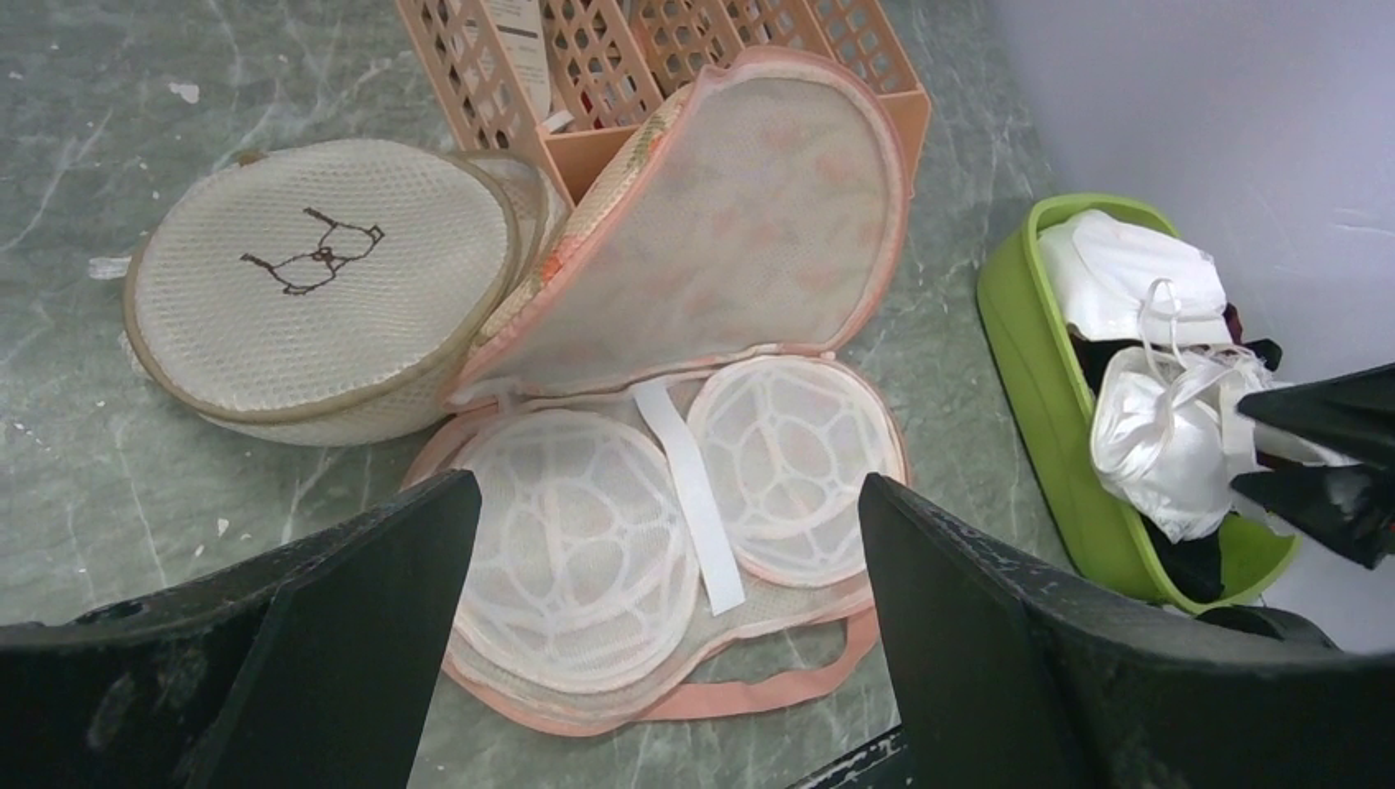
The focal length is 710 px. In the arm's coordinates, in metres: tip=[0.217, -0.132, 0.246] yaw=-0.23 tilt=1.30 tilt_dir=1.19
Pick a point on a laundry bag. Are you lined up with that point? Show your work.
Laundry bag: at (670, 436)
Spot straight below the gripper: (443, 591)
Offset right in the image: about 0.114 m
Offset up in the image: about 0.096 m
Image right, in the arm's axes = (cos(yaw), sin(yaw)) = (cos(-0.23), sin(-0.23)) = (0.974, -0.228)
Image up, in the arm's axes = (-sin(yaw), cos(yaw)) = (0.228, 0.974)
Move = offset right * image right + offset up * image up = 0.114 * (0.974, -0.228) + 0.096 * (0.228, 0.974) = (0.133, 0.068) m
New position = tip + move = (0.217, -0.132) + (0.133, 0.068) = (0.350, -0.064) m
Distance to move = sqrt(0.133^2 + 0.068^2) = 0.149 m
Lined up (within 0.02 m)? 0.149 >= 0.02, so no
